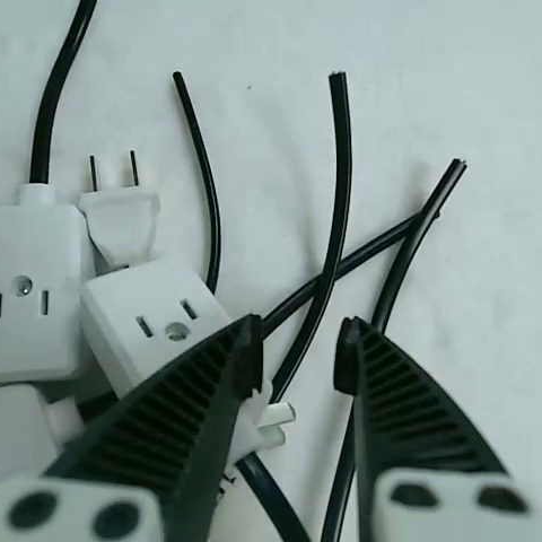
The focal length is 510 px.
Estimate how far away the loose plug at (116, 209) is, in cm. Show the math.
Actual size ~ 2.2 cm
Endpoints: (87, 220), (157, 194)
Size in pixels = sqrt((157 - 87)**2 + (220 - 194)**2) = 75 px
Depth = focal length * actual size / size in pixels = 510 * 2.2 / 75 = 15.0 cm
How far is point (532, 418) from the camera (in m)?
0.163
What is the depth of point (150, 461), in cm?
8.5
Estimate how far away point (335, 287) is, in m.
0.167
